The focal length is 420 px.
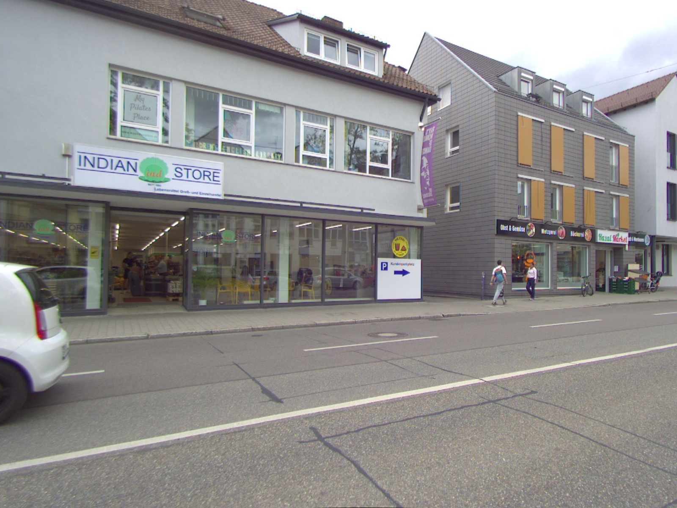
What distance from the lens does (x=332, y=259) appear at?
19477mm

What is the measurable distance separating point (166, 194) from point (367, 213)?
20.5ft

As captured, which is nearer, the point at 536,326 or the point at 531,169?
the point at 536,326

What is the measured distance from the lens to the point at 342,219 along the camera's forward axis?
55.2 feet

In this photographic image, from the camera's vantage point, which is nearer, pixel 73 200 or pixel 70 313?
pixel 70 313

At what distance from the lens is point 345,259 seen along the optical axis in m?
19.8

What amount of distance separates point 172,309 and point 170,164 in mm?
3864

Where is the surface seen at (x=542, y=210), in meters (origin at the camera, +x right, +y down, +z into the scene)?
(10.01, -2.05, 19.82)

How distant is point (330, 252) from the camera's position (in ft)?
63.7

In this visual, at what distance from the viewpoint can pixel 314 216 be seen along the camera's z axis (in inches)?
635

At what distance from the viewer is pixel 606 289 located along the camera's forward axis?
2175 cm

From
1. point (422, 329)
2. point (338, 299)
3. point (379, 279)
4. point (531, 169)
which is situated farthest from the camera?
point (531, 169)

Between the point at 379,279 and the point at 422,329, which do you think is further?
the point at 379,279

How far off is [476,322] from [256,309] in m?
6.21

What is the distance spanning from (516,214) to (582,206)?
5.25m

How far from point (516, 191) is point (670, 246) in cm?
1944

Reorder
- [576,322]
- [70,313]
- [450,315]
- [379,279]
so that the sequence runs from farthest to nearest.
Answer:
1. [379,279]
2. [450,315]
3. [576,322]
4. [70,313]

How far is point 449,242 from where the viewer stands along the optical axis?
67.8 ft

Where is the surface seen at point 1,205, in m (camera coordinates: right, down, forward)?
(-9.10, -1.26, 11.91)

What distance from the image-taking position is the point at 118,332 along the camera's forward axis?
8.74 m

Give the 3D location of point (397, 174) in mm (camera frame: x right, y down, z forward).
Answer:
(2489, -3192, 17324)

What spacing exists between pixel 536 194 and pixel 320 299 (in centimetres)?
1211

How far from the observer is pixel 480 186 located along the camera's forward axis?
61.8 ft
